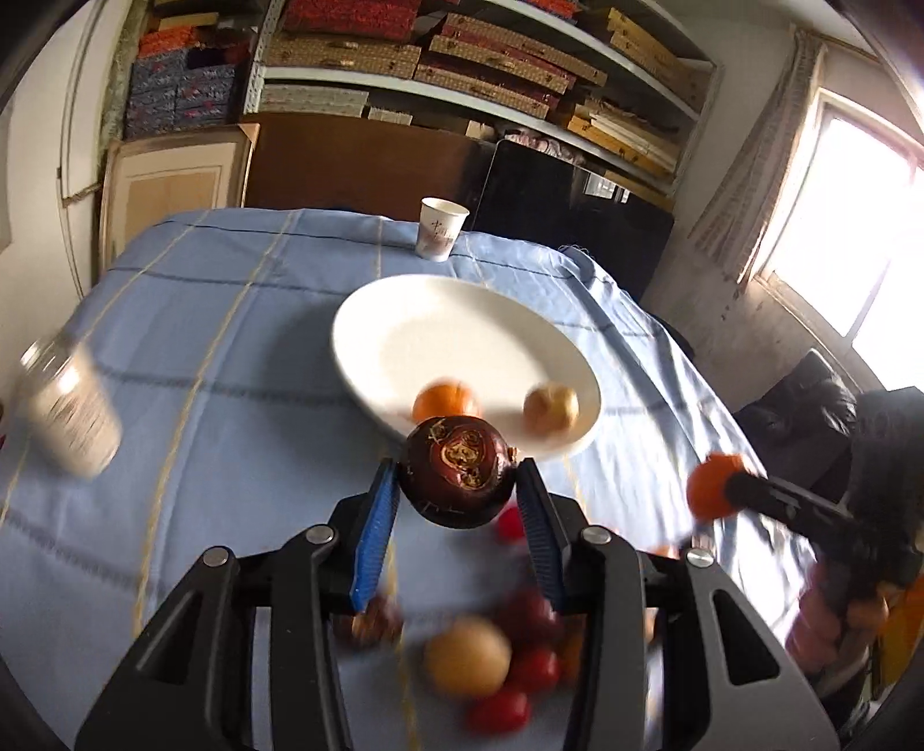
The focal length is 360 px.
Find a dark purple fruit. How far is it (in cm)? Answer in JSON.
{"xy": [459, 480], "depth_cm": 11.3}
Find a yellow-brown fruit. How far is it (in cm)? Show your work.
Position in the image: (550, 408)
Edge pixels: (522, 413), (578, 407)
Size in pixels = sqrt((578 - 522)^2 + (413 - 407)^2) = 56 px
Real size: about 4.7 cm
Distance = focal length * real size / size in pixels = 360 * 4.7 / 56 = 30.2 cm
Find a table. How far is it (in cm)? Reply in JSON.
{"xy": [220, 359], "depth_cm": 26.1}
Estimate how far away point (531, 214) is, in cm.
126.4
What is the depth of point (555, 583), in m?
0.069
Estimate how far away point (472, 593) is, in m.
0.193
